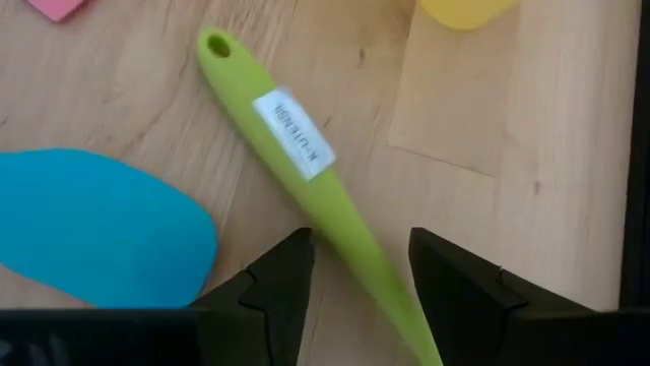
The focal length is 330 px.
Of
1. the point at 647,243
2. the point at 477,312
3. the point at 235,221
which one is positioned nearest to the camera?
the point at 477,312

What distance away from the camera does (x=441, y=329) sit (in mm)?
83

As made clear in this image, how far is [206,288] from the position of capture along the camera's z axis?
0.09m

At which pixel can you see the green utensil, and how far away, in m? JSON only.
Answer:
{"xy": [305, 172], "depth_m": 0.090}

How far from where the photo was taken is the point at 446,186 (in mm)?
107

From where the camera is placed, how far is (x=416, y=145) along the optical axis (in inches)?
4.18

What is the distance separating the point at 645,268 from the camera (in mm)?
116

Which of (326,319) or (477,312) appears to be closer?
(477,312)

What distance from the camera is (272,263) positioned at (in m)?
0.08

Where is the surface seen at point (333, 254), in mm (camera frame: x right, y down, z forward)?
(2, 21, 98)

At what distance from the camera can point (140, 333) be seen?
0.04 metres

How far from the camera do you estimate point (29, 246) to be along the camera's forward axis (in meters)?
0.08

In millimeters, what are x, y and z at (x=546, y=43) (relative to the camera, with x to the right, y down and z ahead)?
(83, -53, 122)

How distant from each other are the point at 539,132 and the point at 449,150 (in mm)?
38

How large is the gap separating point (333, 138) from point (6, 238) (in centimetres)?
8.6

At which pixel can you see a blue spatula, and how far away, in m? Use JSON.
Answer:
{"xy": [96, 229], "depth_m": 0.081}

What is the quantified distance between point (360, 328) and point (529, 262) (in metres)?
0.06

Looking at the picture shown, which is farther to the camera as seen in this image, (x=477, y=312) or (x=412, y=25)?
(x=412, y=25)

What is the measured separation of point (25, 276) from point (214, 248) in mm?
43
